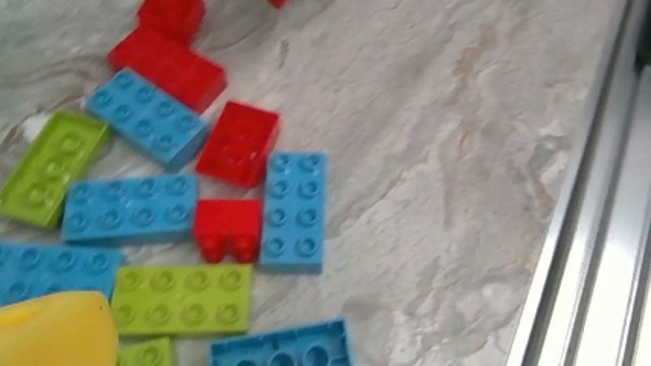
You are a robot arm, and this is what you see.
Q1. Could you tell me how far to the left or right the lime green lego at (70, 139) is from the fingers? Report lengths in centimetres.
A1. left 19.0

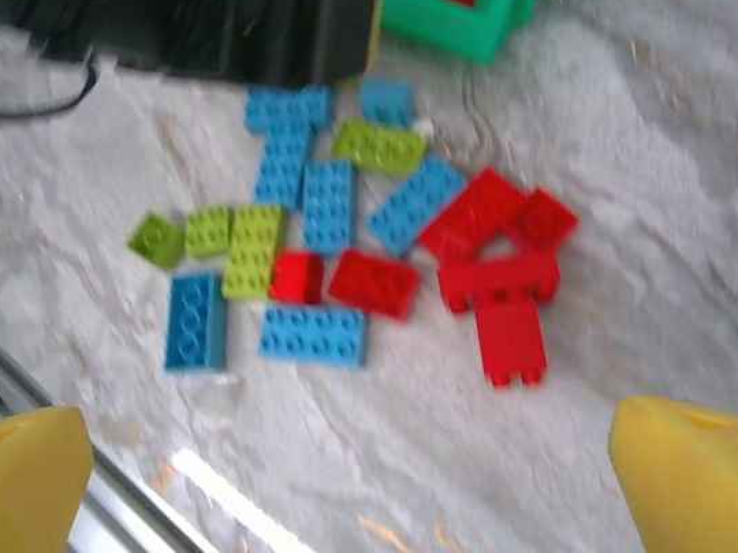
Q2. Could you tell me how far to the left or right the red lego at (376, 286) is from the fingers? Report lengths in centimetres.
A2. right 1.9

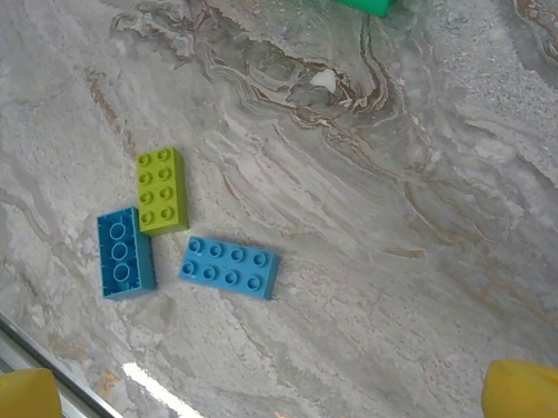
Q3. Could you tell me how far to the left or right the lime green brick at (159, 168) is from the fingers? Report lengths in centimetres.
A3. left 8.2

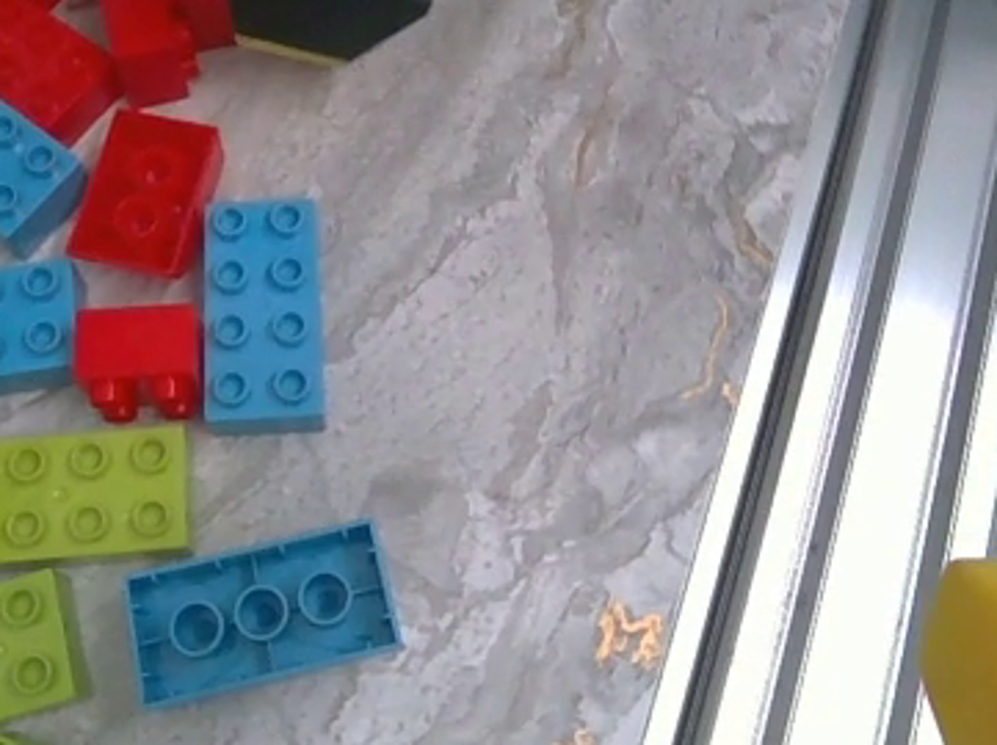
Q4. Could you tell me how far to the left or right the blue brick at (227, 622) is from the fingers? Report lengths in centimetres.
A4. left 3.7

